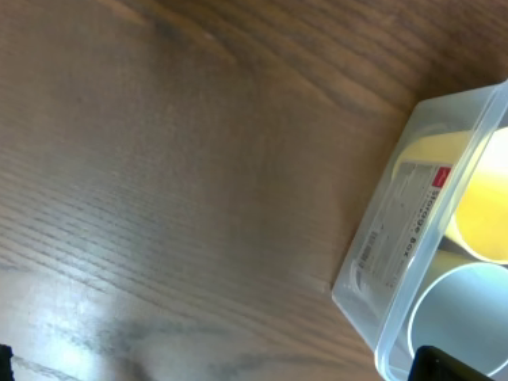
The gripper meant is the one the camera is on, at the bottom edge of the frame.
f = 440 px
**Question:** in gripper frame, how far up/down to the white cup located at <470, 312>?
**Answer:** Move the gripper 11.0 centimeters down.

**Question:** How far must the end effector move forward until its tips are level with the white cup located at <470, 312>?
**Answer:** Something like 15.7 centimeters.

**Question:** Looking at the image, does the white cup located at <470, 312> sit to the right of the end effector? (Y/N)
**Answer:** Y

